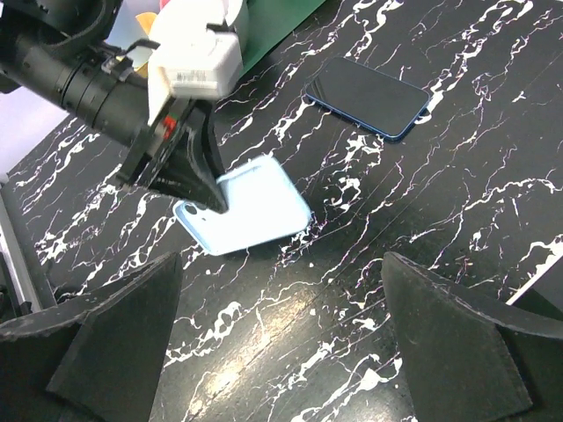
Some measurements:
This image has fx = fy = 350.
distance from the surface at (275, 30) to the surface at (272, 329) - 0.444 meters.
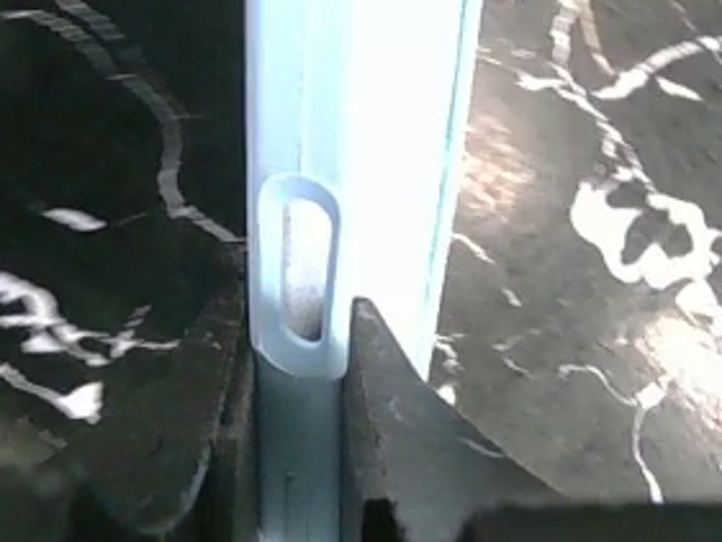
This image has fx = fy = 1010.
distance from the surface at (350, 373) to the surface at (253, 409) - 0.013 meters.
